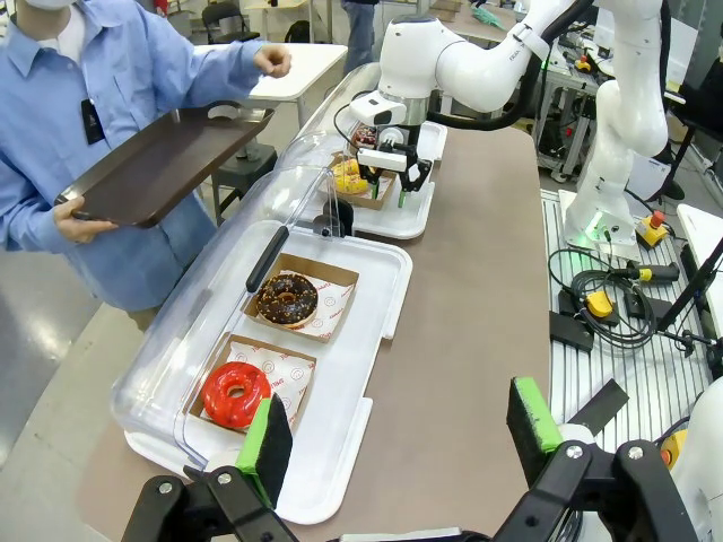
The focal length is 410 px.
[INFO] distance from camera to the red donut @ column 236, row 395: 49.8 centimeters.
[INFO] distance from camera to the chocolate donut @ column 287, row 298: 60.5 centimeters.
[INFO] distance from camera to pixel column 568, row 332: 76.5 centimeters.
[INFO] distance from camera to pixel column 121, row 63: 52.8 centimeters.
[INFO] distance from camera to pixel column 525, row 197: 84.3 centimeters.
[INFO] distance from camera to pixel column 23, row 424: 121.9 centimeters.
